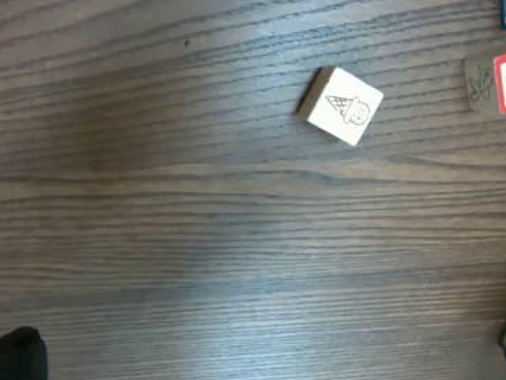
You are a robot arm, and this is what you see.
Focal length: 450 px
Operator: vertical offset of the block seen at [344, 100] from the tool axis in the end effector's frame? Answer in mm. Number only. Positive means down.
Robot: -15
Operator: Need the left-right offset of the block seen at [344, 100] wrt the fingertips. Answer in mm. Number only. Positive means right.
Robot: +35
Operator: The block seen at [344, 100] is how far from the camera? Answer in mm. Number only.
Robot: 226
